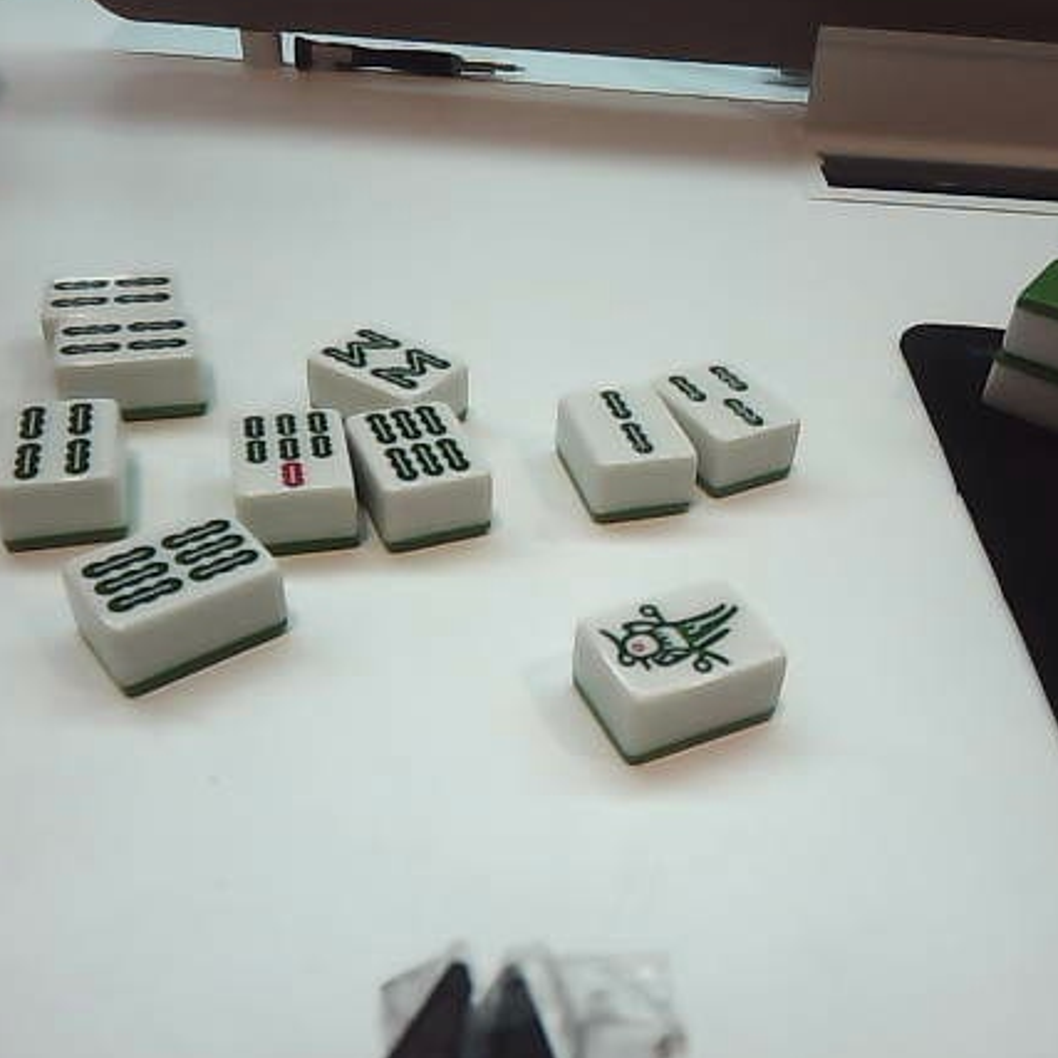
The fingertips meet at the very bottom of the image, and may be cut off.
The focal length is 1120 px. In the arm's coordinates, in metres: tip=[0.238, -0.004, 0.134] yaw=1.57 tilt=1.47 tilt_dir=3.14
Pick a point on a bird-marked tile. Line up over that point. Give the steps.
Bird-marked tile: at (682, 670)
Going straight down, the gripper lands: below the image
Gap right in the image ≈ 0.033 m
Gap up in the image ≈ 0.146 m
Image right, in the arm's axes = (cos(yaw), sin(yaw)) = (cos(1.57), sin(1.57)) = (0.001, 1.000)
Image up, in the arm's axes = (-sin(yaw), cos(yaw)) = (-1.000, 0.001)
Move = gap right * image right + gap up * image up = 0.033 * (0.001, 1.000) + 0.146 * (-1.000, 0.001) = (-0.146, 0.033) m
Goal = tip + move = (0.238, -0.004) + (-0.146, 0.033) = (0.092, 0.029) m
Length of the move = sqrt((-0.146)^2 + 0.033^2) = 0.150 m
Lined up before the move (within 0.02 m)? 0.150 >= 0.02, so no
